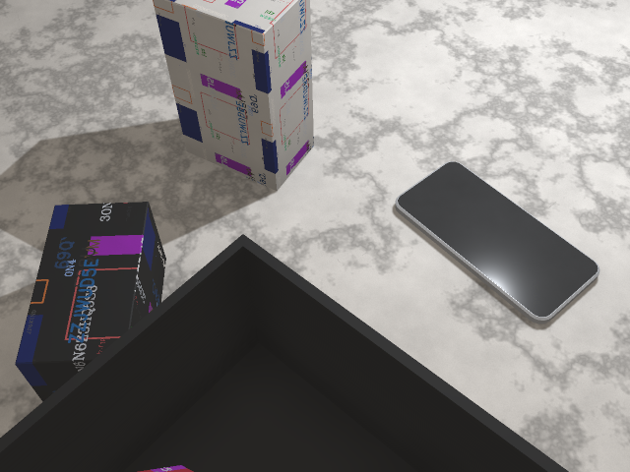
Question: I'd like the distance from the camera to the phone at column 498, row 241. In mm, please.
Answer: 566 mm.

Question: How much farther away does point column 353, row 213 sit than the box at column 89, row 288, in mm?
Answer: Around 128 mm, I think.

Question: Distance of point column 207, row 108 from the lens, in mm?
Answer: It's about 580 mm away.

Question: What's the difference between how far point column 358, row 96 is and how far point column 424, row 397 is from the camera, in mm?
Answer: Depth difference is 301 mm.

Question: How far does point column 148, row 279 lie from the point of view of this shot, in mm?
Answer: Somewhere near 505 mm.

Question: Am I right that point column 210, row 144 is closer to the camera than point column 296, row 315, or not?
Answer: no

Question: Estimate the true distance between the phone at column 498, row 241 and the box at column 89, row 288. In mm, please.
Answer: Estimated: 310 mm.

